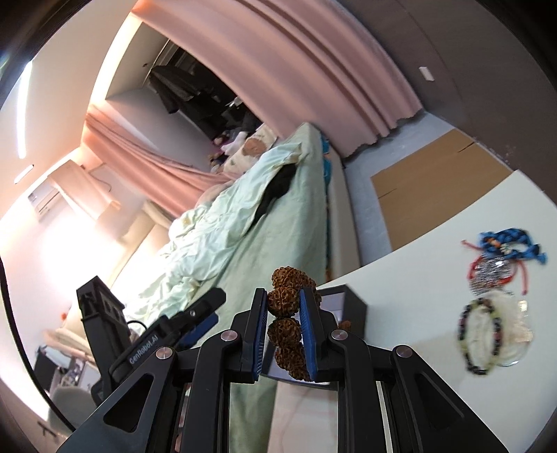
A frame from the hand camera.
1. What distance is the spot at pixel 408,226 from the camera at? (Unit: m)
0.795 m
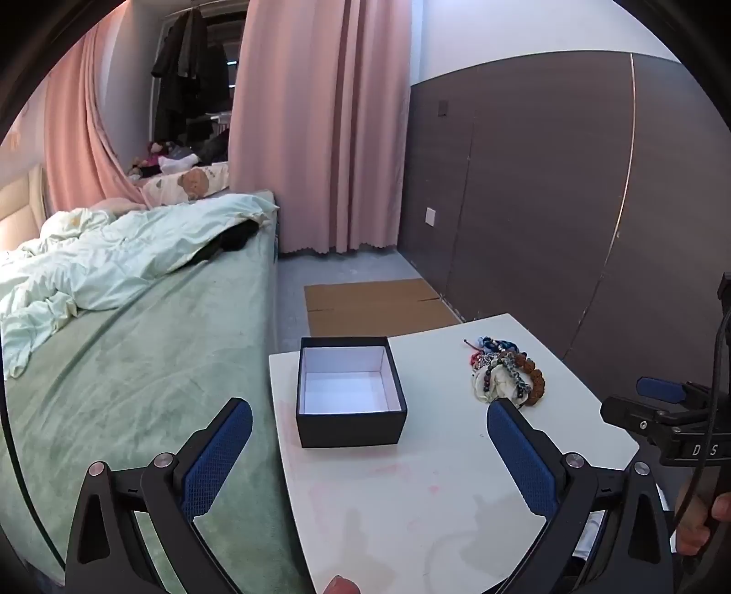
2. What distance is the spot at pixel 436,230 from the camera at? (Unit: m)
1.398 m
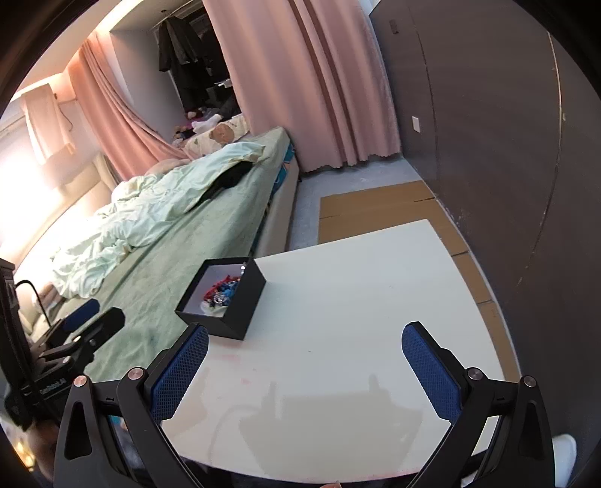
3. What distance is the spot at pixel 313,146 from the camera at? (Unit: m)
1.550 m
